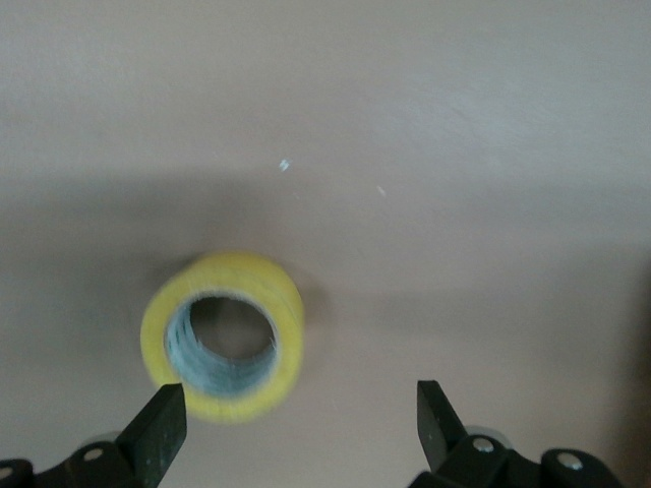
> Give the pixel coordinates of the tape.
<225, 336>
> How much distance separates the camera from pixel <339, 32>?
Approximately 26.3 cm.
